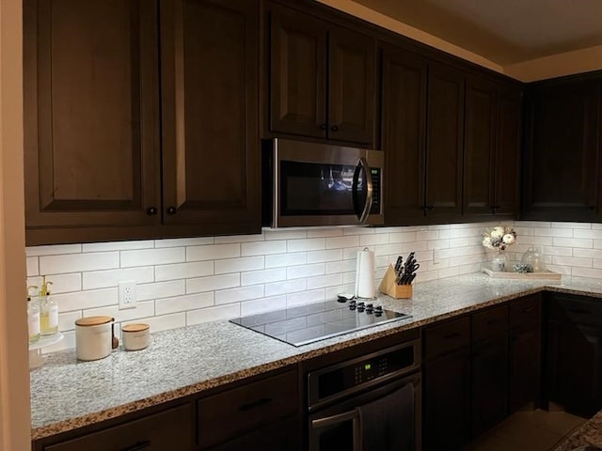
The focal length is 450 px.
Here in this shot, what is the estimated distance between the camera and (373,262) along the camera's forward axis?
263 centimetres

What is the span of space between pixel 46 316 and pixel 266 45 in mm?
1379

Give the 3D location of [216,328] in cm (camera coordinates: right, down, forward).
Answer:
(-38, 47, 206)

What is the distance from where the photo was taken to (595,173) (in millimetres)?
3193

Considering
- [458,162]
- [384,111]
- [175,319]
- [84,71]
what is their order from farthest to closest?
[458,162] > [384,111] > [175,319] > [84,71]

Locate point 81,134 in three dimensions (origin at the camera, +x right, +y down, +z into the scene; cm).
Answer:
(-70, -29, 144)

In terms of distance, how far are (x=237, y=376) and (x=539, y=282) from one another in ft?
8.64

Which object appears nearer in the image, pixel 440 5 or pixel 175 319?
pixel 175 319

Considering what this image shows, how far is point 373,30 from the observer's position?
237cm

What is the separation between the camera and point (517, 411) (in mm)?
3066

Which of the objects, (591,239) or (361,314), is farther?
(591,239)

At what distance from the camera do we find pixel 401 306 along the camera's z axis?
8.20 feet

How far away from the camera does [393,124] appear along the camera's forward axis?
2.51 meters

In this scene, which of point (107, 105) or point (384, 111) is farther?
point (384, 111)

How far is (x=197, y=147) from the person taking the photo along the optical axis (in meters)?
1.71

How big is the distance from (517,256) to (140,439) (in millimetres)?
3506

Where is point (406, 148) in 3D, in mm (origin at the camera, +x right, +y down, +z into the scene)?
(608, -440, 2594)

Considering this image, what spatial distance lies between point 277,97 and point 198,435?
1360 millimetres

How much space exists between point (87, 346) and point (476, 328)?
2.02 metres

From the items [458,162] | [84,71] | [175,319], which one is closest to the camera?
[84,71]

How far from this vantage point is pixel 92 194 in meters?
1.47

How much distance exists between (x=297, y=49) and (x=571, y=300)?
8.01 ft

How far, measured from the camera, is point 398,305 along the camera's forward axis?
2521 millimetres
